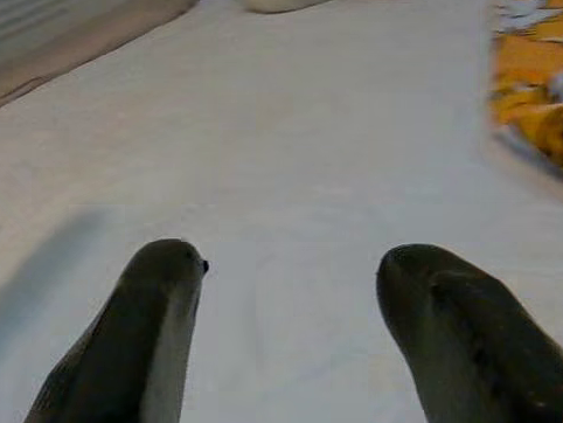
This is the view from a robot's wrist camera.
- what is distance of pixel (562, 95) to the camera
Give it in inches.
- Looks like 18.7 in.
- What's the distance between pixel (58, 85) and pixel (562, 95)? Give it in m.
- Close to 0.832 m.
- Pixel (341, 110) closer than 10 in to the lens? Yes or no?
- No.
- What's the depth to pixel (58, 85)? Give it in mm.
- Roughly 900 mm.
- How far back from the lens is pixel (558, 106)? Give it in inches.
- Around 15.1 in.
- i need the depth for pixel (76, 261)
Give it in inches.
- Its depth is about 16.1 in.
